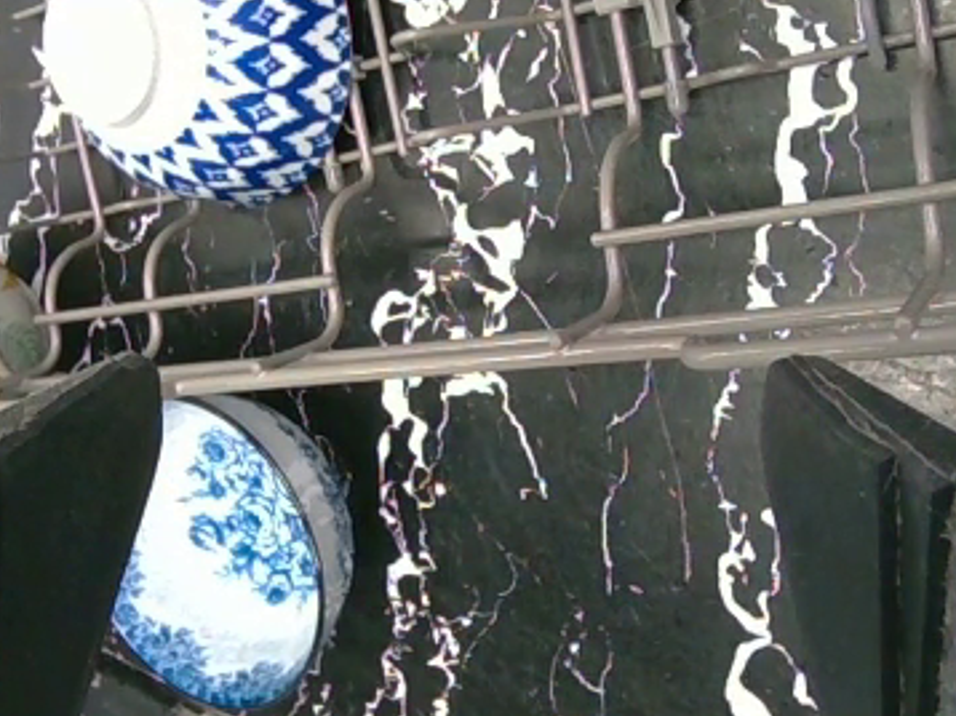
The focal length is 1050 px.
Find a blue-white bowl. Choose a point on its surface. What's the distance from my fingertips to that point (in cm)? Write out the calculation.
Where the fingertips would meet: at (460, 371), depth ~ 14.9 cm
Blue-white bowl: at (198, 54), depth ~ 32.3 cm
Forward = object depth - fingertip depth = 32.3 - 14.9 = 17.4 cm
Right of the fingertips ~ -9.0 cm
Down from the fingertips ~ -7.8 cm
Straight-line distance = sqrt(forward**2 + right**2 + down**2) = sqrt(17.4**2 + (-9.0)**2 + (-7.8)**2) = 21.1 cm
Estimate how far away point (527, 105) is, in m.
0.340
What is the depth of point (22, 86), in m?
0.449
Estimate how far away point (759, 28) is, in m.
0.301
